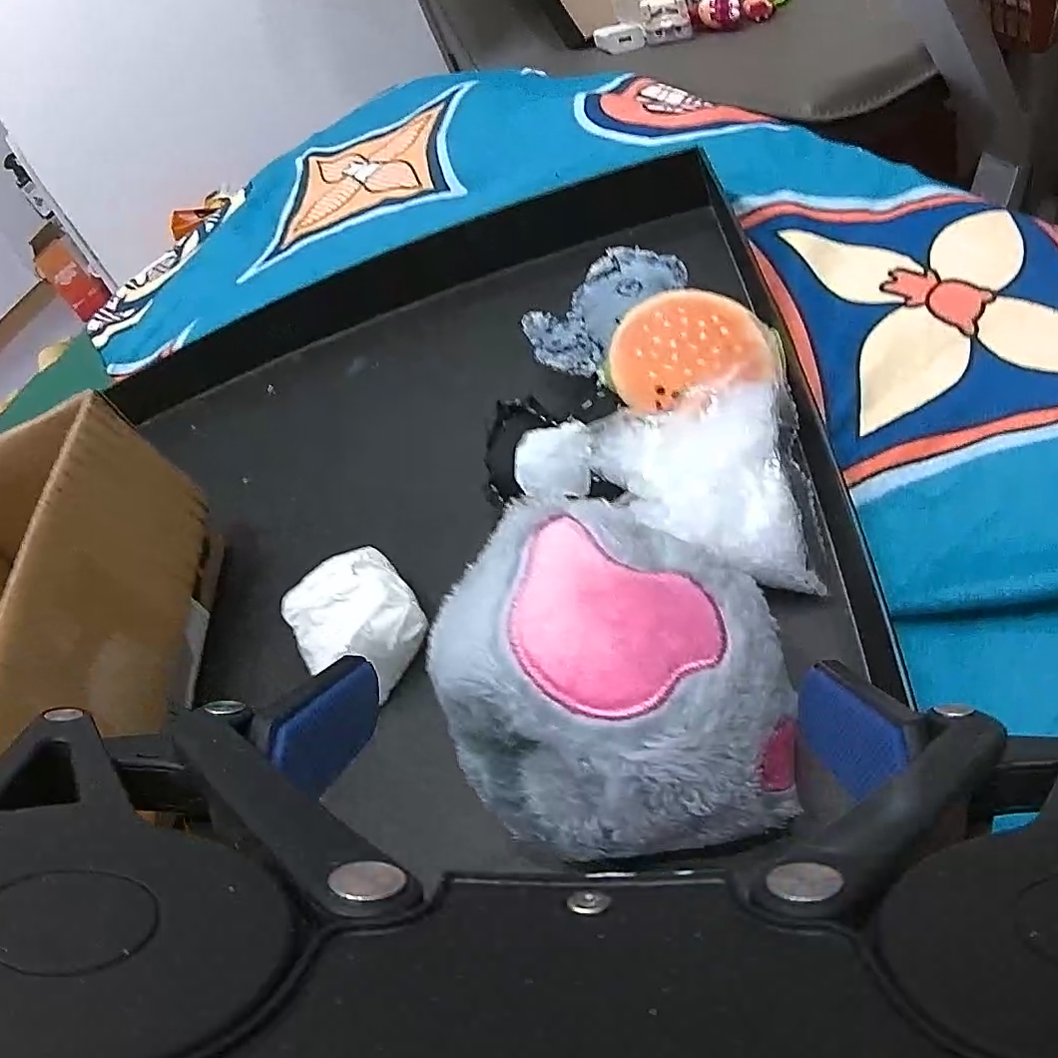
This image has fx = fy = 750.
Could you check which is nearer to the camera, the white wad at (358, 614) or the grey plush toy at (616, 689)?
the grey plush toy
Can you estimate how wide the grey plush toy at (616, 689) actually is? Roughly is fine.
about 7 cm
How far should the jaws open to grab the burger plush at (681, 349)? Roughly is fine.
about 5 cm
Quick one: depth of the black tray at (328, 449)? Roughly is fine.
about 30 cm
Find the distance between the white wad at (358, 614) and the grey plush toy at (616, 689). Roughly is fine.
about 11 cm
